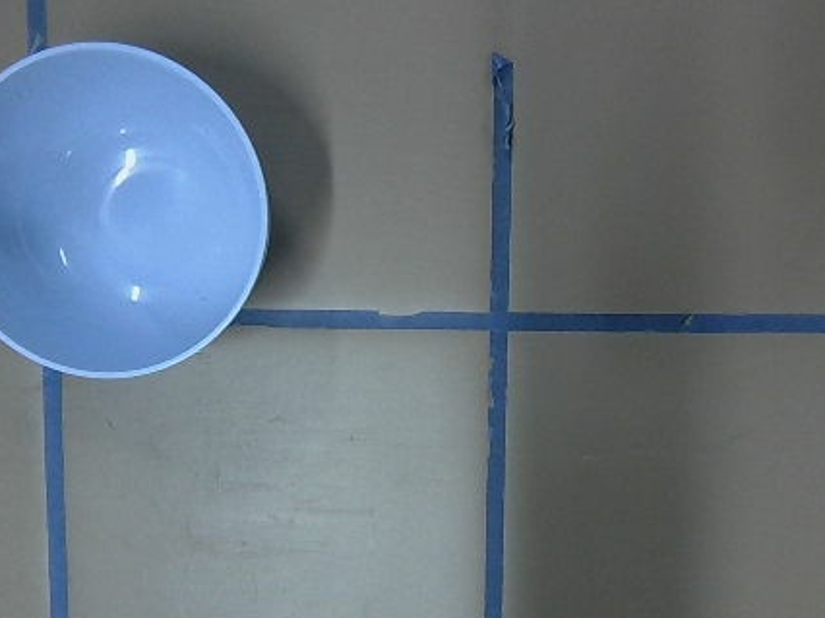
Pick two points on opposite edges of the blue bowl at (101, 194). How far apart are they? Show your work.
Physical span ≈ 15.0 cm
Edge pixels: (103, 43), (103, 376)
Span in the image = 376 − 43 = 333 px
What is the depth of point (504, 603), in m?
0.492
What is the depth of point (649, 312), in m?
0.474
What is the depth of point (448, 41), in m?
0.458
